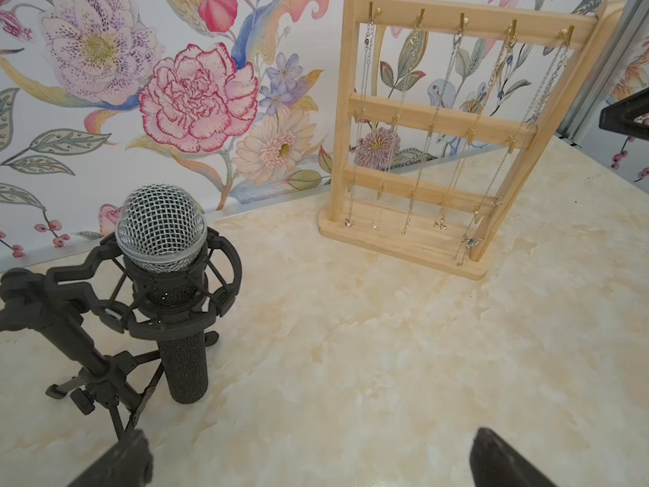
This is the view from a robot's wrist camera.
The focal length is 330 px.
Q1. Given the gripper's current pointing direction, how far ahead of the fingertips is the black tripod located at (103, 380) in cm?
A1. Around 13.4 cm forward.

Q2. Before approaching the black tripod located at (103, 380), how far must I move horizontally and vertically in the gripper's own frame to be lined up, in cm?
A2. Move the gripper 16.8 cm to the left and 11.1 cm down.

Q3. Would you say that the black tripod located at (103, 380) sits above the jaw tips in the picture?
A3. Yes.

